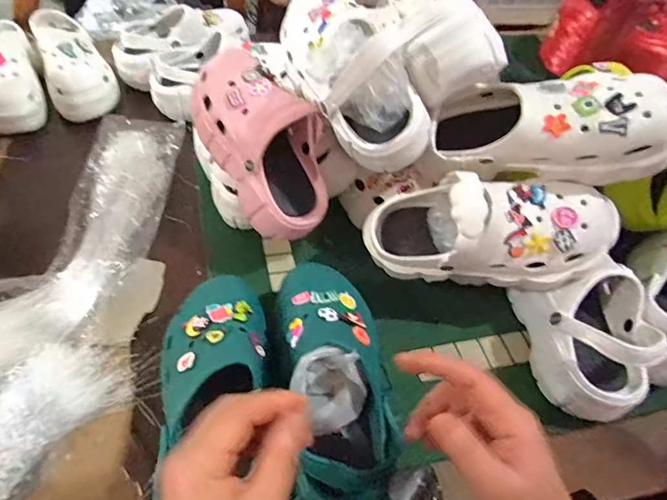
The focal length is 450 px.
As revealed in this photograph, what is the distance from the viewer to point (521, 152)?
504 mm

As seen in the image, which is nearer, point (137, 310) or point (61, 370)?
point (61, 370)

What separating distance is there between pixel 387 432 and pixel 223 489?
8.97 inches

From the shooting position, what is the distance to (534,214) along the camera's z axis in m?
0.50

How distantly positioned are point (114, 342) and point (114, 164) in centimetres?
28.6

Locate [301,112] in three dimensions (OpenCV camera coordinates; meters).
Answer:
(-0.039, -0.162, 0.518)

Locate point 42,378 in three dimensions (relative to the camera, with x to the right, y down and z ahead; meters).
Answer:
(-0.315, 0.138, 0.464)

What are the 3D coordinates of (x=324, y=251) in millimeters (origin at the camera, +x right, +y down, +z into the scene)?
(-16, 1, 663)

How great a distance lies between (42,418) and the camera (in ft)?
1.46

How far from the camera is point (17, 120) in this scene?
26.60 inches

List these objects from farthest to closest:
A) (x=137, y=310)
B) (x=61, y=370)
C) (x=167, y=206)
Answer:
(x=167, y=206), (x=137, y=310), (x=61, y=370)

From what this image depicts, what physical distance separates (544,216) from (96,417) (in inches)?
20.65

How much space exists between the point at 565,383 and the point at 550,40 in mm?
848

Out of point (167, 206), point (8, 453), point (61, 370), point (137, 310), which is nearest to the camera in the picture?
point (8, 453)

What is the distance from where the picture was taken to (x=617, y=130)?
461 mm

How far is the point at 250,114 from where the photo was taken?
0.52 meters

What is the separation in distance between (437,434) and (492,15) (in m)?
2.76

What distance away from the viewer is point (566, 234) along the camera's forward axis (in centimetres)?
50.4

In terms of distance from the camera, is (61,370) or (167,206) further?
(167,206)

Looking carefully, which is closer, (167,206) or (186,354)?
(186,354)

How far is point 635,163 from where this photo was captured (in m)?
0.48

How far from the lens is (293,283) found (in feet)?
1.74

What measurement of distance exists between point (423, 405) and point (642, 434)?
0.36 meters
